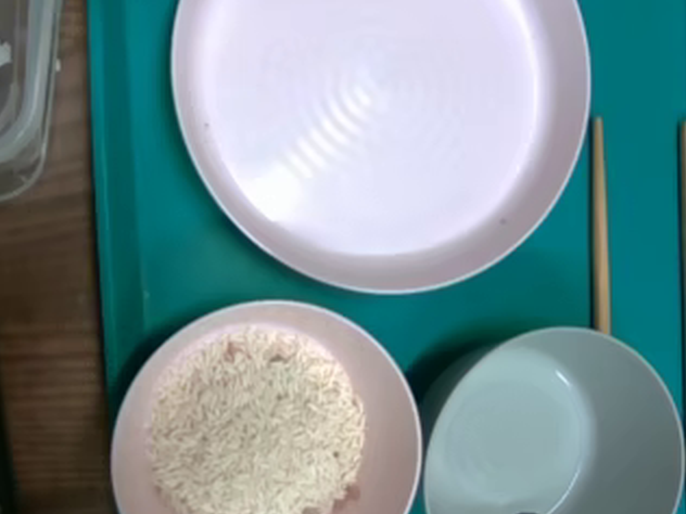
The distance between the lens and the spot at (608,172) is 36.1 cm.
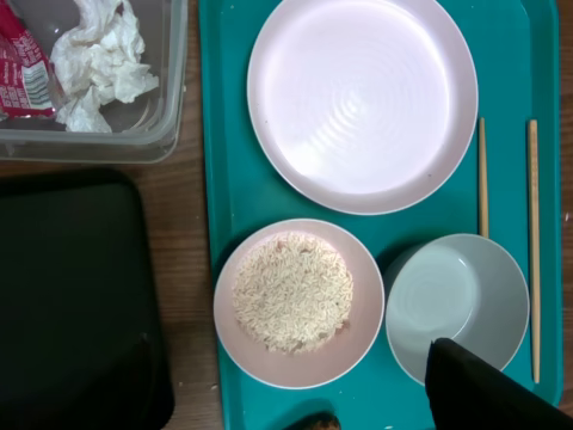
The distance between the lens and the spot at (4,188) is 27.4 cm.
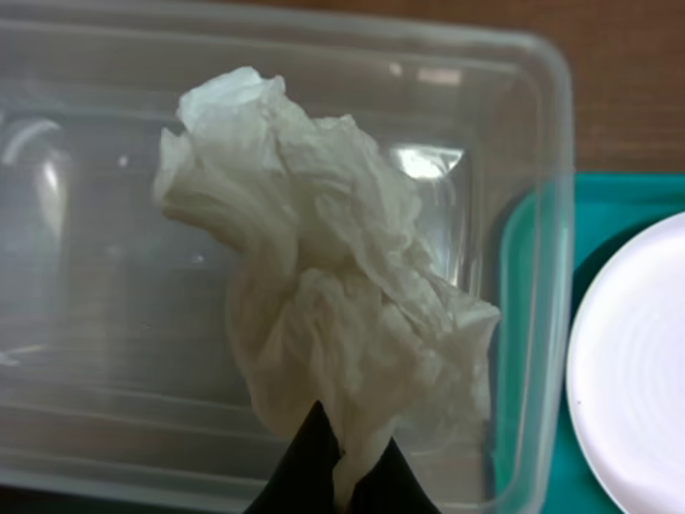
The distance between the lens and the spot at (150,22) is 24.5 cm.
